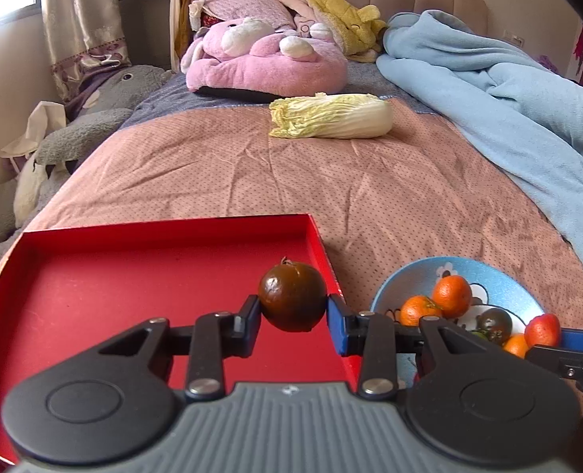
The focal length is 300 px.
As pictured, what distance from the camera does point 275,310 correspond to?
5.54 inches

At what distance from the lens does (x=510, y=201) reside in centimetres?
39.1

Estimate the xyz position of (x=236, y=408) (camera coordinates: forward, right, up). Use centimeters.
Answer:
(5.5, -1.2, -3.7)

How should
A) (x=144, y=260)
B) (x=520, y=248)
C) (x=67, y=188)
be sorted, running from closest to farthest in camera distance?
(x=144, y=260) < (x=520, y=248) < (x=67, y=188)

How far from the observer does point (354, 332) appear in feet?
0.338

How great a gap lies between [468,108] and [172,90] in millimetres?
693

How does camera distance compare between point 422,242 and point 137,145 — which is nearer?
point 422,242

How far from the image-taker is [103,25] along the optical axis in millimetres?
905

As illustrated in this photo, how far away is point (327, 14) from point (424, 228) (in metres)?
1.047

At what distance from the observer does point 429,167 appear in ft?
1.342

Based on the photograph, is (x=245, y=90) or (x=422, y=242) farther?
(x=245, y=90)

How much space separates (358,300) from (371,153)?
26.5cm

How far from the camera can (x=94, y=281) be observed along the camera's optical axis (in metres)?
0.242

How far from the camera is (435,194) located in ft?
1.232

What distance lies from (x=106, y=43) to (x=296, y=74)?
1.174 metres

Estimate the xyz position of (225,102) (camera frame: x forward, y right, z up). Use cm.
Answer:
(56.1, -13.6, 27.8)

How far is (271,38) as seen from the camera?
0.517 meters

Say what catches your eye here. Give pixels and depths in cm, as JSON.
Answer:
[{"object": "pink dotted bedspread", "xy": [247, 176], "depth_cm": 38.6}, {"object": "blue patterned bowl", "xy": [498, 279], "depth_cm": 25.7}, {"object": "dark brown tomato", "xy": [292, 297], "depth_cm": 13.9}, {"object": "red tray", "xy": [88, 287], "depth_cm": 23.5}, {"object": "napa cabbage", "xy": [331, 116], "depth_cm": 44.5}]
